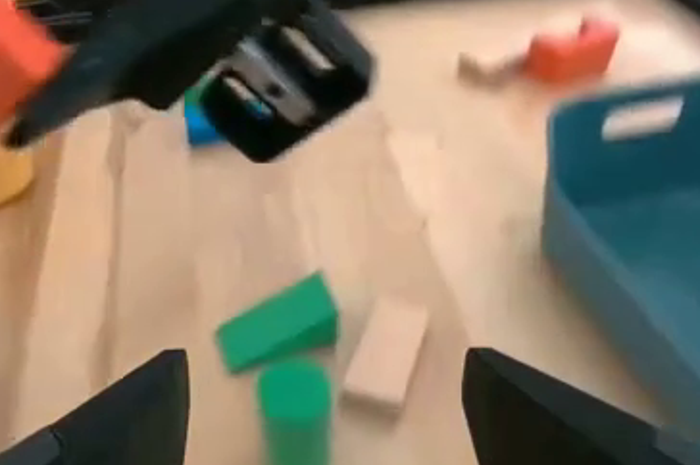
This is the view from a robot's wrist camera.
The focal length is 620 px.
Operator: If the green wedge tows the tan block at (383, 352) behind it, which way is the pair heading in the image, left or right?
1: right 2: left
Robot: 2
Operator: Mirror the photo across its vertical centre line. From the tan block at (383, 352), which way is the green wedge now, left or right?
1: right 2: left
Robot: 1
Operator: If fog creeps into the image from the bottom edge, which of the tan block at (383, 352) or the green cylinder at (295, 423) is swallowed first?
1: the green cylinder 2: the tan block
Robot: 1
